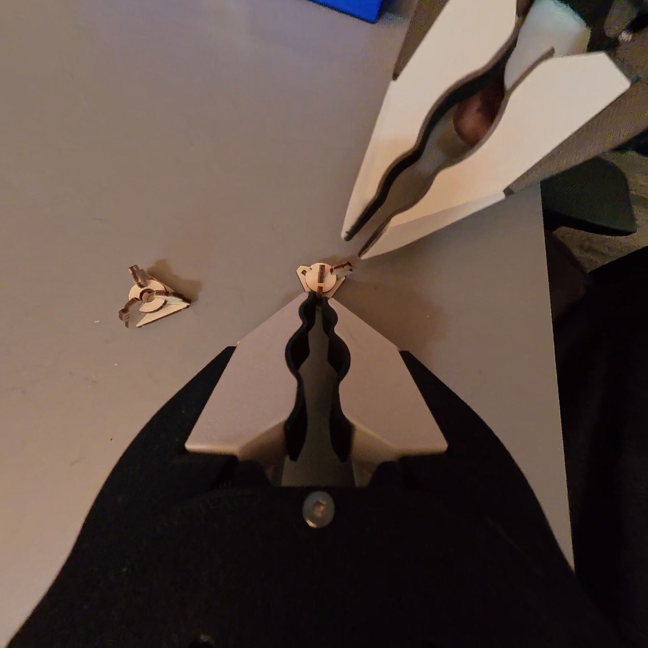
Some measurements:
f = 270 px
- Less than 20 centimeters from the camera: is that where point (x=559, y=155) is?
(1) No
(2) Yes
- 2
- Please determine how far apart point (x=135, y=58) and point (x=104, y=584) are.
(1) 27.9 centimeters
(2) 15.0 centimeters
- 1
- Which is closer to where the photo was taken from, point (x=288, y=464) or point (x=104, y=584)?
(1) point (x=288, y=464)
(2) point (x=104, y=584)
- 2
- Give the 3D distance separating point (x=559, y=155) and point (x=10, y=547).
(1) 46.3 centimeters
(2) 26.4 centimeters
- 2
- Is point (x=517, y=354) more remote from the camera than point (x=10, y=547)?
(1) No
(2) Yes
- 2
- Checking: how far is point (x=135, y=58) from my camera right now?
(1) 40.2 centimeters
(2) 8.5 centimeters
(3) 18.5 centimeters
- 3
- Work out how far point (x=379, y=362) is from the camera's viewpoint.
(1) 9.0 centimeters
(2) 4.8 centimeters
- 1
